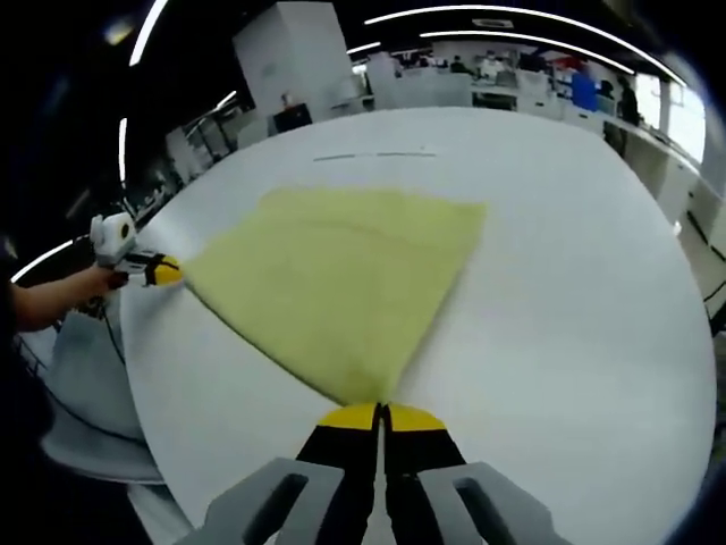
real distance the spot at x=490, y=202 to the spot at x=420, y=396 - 21.3 cm
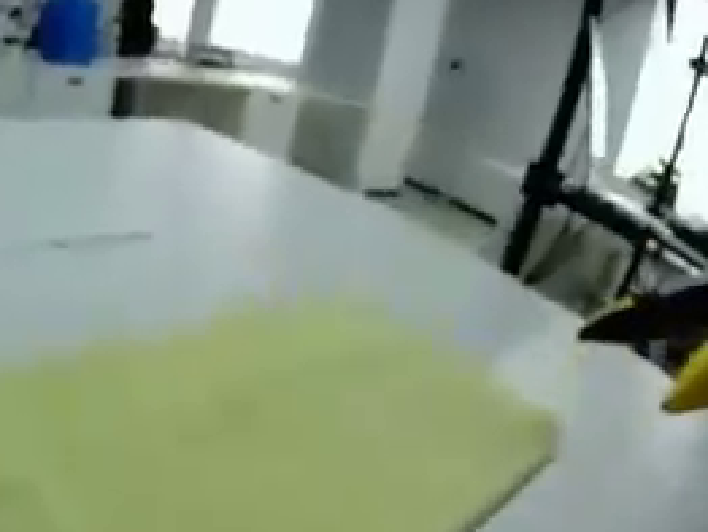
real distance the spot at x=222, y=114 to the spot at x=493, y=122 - 265.0 cm
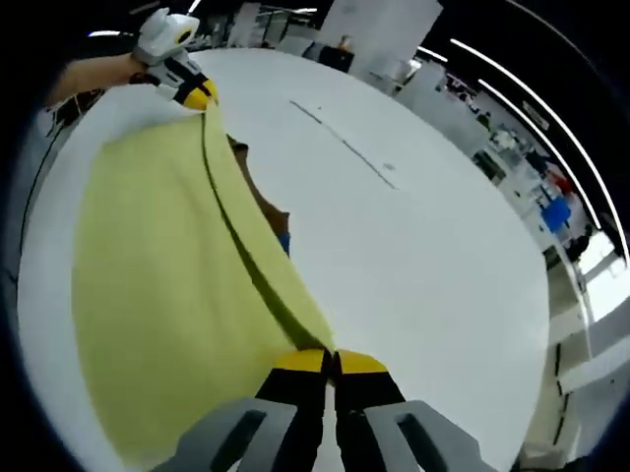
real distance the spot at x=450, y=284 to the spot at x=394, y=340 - 10.1 cm
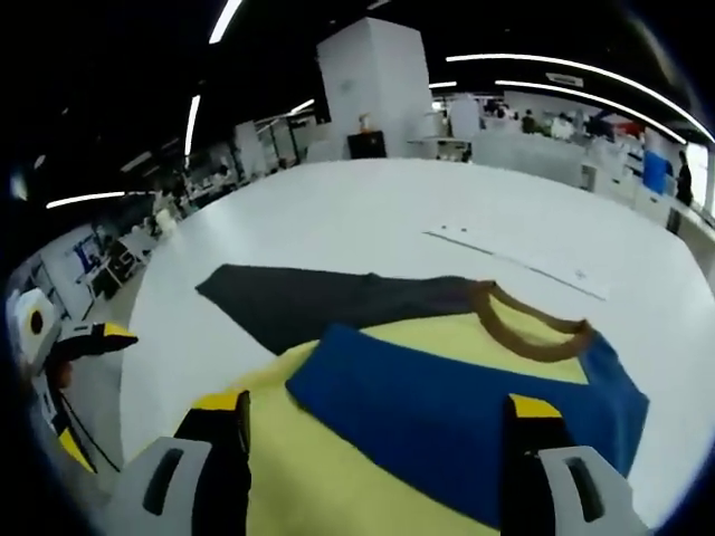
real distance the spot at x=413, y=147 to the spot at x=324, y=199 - 243.3 cm
